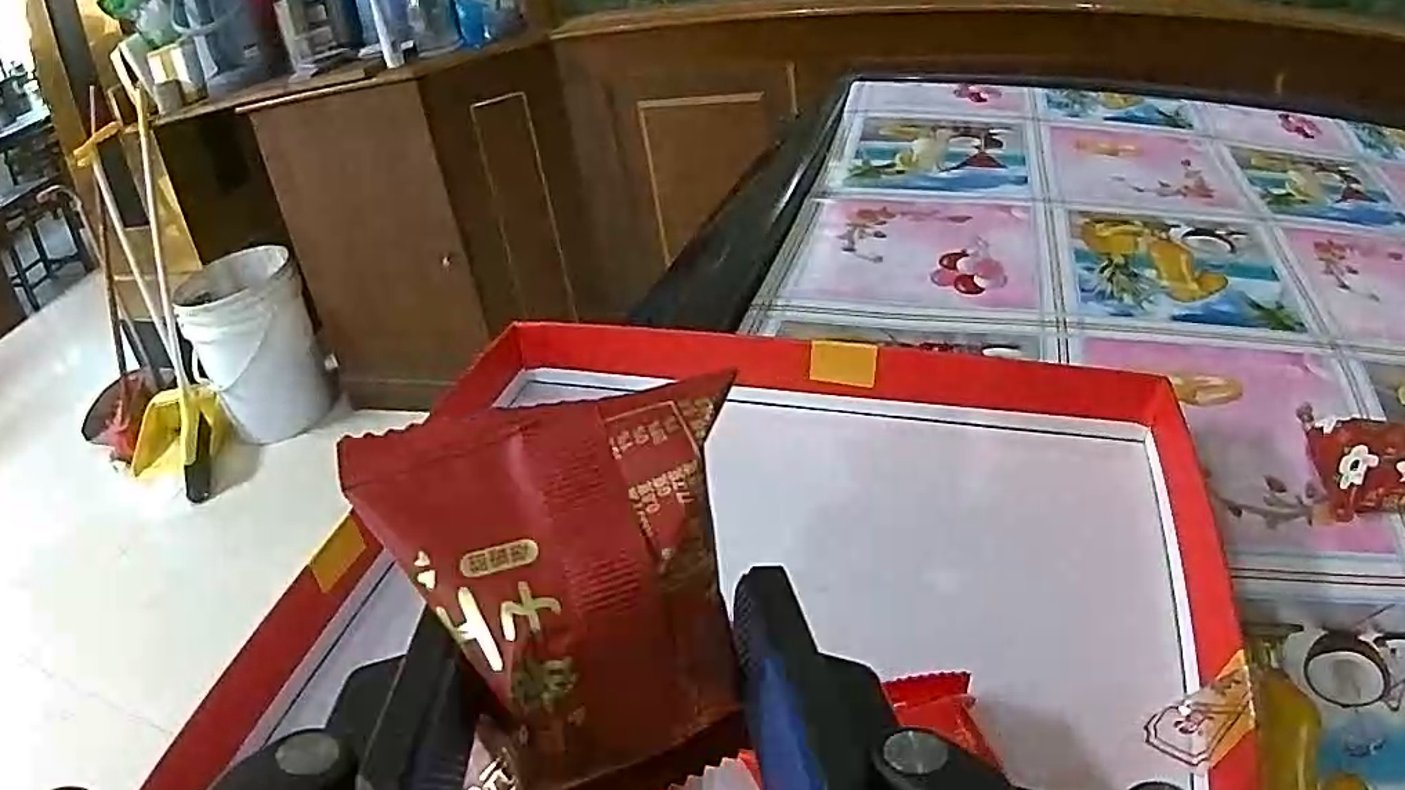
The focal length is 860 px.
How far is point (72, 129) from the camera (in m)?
1.833
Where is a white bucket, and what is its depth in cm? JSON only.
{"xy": [257, 344], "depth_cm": 173.3}
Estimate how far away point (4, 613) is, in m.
1.472
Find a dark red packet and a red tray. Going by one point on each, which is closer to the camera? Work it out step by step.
Dark red packet: at (575, 572), depth ≈ 10.1 cm
Red tray: at (1195, 517), depth ≈ 21.3 cm
Compare the depths: 10.1 < 21.3
Closer: dark red packet
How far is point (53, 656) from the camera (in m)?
1.347
